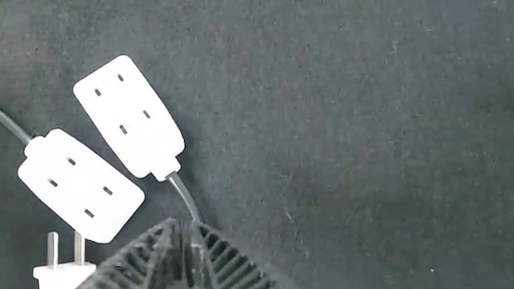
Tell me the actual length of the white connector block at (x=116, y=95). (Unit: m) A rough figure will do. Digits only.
0.06
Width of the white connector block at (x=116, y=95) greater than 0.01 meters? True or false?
true
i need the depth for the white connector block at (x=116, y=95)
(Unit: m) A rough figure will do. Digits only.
0.18
